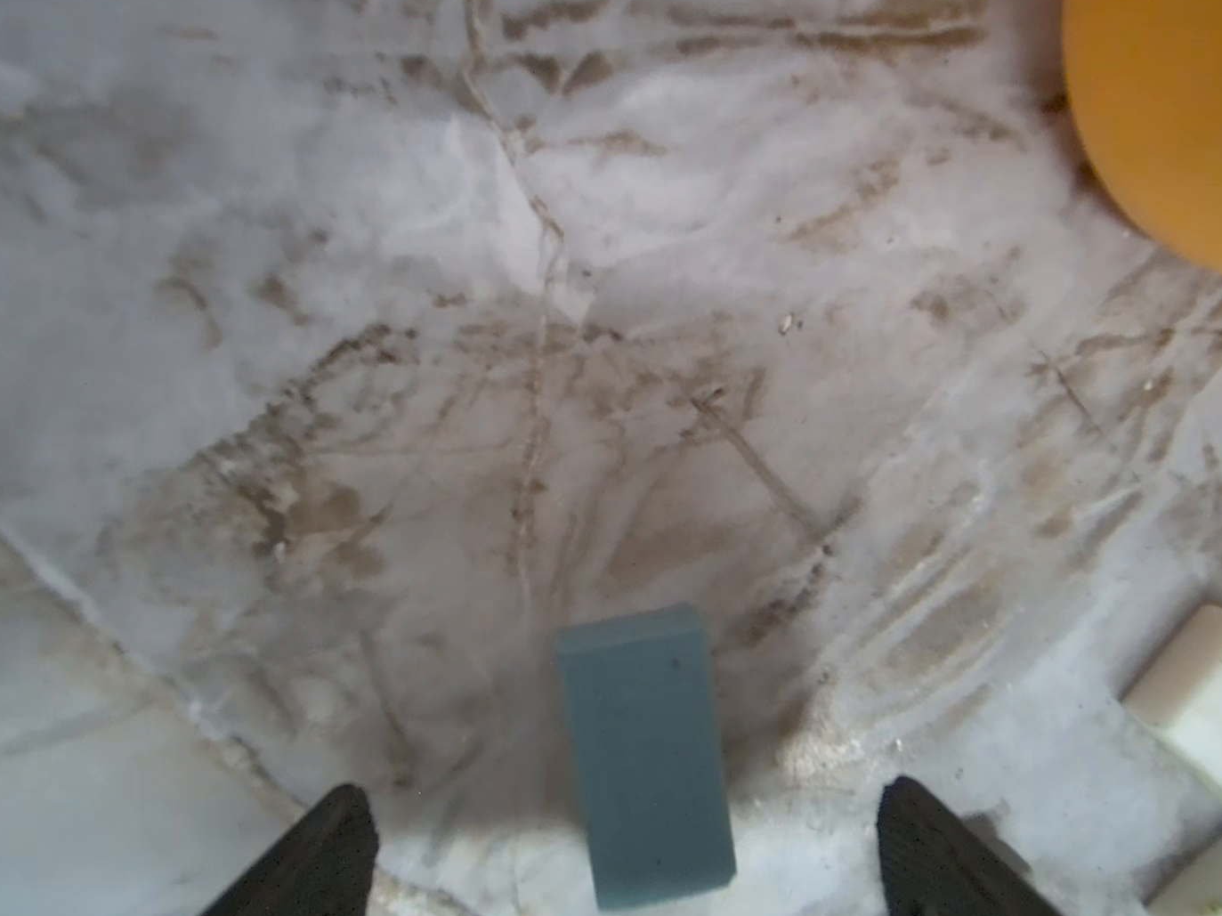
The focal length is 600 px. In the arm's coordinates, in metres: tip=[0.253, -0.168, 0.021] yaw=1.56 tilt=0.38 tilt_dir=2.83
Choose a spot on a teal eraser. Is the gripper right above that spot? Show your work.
Teal eraser: pixel (638, 845)
Where the gripper would land: (626, 807)
Gap right in the picture ≈ 0.002 m
Gap up in the picture ≈ -0.006 m
Picture right, in the arm's axes = (cos(yaw), sin(yaw)) = (cos(1.56), sin(1.56)) = (0.011, 1.000)
Picture up, in the arm's axes = (-sin(yaw), cos(yaw)) = (-1.000, 0.011)
Move = gap right · picture right + gap up · picture up = 0.002 · (0.011, 1.000) + (-0.006) · (-1.000, 0.011) = (0.006, 0.002) m
New position = tip + move = (0.253, -0.168) + (0.006, 0.002) = (0.259, -0.166) m
Distance to move = √(0.006² + 0.002²) = 0.006 m
Lined up (within 0.02 m)? 0.006 < 0.02, so yes
